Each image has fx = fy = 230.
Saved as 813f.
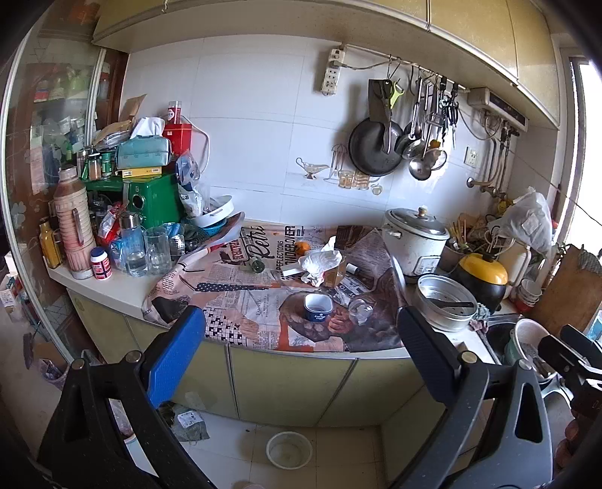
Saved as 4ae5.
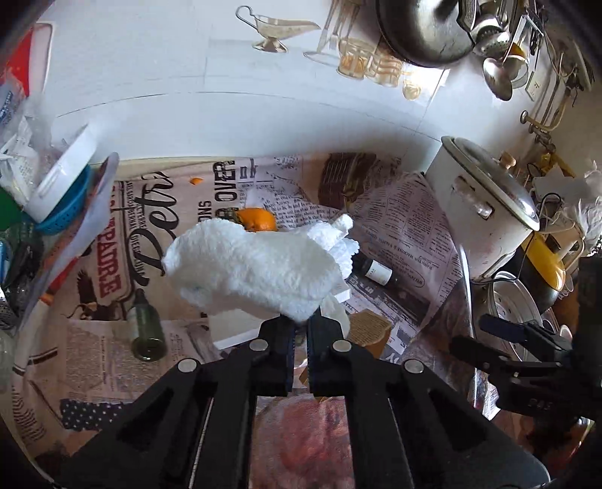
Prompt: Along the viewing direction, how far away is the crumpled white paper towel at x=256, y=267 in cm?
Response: 9.6 centimetres

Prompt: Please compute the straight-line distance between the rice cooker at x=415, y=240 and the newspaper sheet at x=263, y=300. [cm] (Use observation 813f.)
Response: 50.0 centimetres

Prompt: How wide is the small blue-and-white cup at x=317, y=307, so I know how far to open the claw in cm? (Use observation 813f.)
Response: 7.2 centimetres

